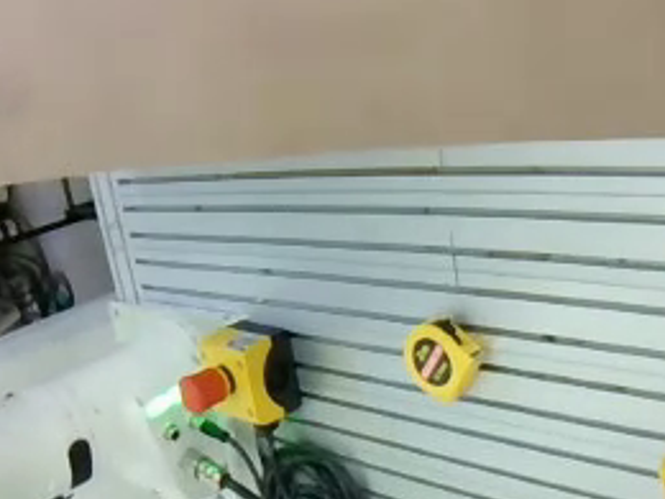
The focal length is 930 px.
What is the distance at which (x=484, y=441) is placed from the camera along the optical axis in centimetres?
72.3

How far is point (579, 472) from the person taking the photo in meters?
0.661

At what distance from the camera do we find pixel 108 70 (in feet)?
2.275

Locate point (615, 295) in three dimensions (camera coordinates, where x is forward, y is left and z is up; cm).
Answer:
(59.5, -18.6, -2.8)

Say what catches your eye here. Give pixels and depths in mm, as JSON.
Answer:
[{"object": "slatted panel", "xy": [607, 341], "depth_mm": 609}]

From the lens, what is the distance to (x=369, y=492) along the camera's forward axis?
851mm

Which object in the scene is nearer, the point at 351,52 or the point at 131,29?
the point at 351,52

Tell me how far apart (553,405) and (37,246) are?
267.3cm

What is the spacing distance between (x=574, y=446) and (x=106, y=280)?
2.343 metres

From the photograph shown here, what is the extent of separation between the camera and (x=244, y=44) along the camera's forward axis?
0.572 metres

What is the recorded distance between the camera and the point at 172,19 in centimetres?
61.8

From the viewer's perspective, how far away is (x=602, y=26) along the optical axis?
396 millimetres

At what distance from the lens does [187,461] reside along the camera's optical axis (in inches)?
36.99

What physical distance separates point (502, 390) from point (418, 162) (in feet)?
0.604

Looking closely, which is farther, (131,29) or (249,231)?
(249,231)

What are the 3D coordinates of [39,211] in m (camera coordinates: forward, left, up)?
(3.039, 0.985, 0.147)

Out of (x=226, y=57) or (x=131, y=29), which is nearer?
(x=226, y=57)

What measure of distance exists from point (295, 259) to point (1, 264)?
2710 mm
